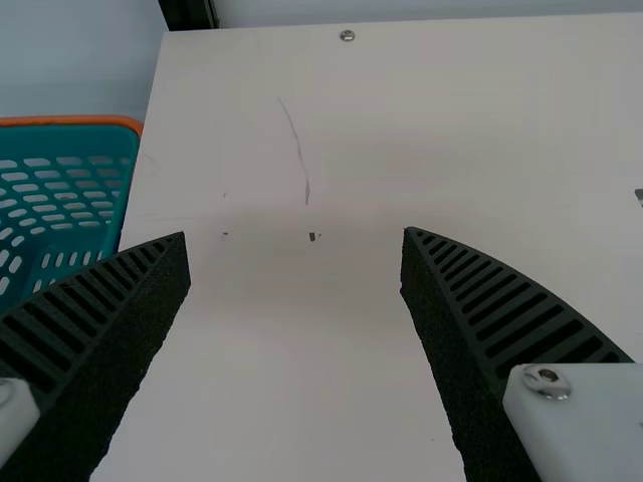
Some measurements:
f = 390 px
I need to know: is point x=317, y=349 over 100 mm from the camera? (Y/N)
Y

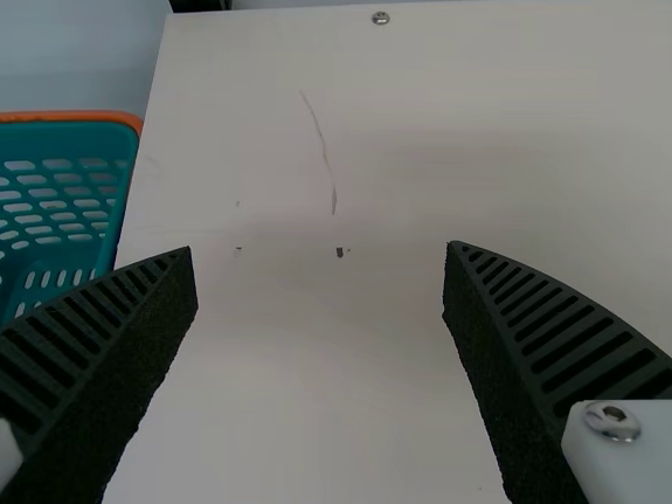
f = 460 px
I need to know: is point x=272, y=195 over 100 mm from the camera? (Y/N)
Y

